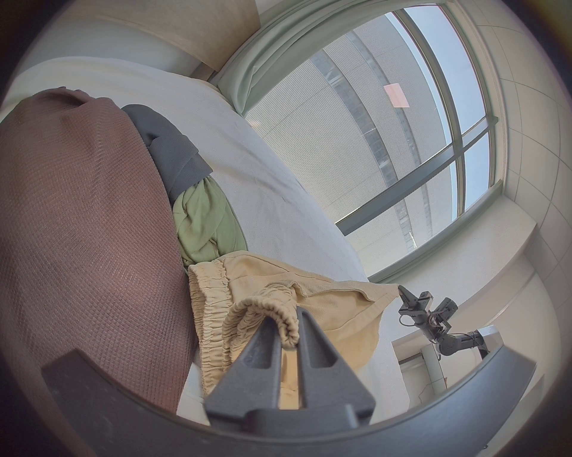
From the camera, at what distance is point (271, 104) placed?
0.83 m

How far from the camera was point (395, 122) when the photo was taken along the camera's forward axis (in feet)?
2.97

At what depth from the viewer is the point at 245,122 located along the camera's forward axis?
28.38 inches

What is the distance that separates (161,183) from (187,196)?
30 millimetres

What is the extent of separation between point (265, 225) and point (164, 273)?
22.2 centimetres

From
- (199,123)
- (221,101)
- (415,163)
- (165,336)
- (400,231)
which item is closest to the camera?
(165,336)

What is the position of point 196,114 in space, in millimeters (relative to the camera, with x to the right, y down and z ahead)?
(-220, -284, 292)

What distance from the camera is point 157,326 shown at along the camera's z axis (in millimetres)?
69

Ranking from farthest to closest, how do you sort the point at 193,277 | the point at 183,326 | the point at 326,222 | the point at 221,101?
1. the point at 326,222
2. the point at 221,101
3. the point at 193,277
4. the point at 183,326

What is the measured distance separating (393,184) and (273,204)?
139.5 cm

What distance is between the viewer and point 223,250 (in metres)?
0.16

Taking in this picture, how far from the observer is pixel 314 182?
1.22 m

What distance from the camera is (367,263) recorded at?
1.75 meters

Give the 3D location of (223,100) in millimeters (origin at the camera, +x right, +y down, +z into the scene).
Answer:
(-317, -660, 610)

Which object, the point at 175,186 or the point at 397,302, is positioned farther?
the point at 397,302

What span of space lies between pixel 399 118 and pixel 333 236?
1.11 metres

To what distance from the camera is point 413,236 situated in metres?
1.55

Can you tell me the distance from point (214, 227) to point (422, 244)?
2.31 m

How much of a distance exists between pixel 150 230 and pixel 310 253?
1.268ft

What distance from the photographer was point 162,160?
0.386 ft

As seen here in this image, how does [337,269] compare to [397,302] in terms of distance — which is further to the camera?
[397,302]

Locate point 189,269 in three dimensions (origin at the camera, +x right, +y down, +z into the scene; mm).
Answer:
(-87, 36, 124)

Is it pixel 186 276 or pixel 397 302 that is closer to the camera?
pixel 186 276
